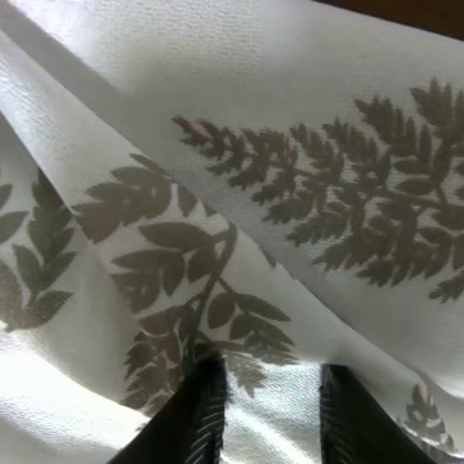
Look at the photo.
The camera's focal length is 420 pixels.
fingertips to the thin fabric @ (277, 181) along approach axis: 0.7 centimetres
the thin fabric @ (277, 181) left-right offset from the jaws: right 0.3 centimetres
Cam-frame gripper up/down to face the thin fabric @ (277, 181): up
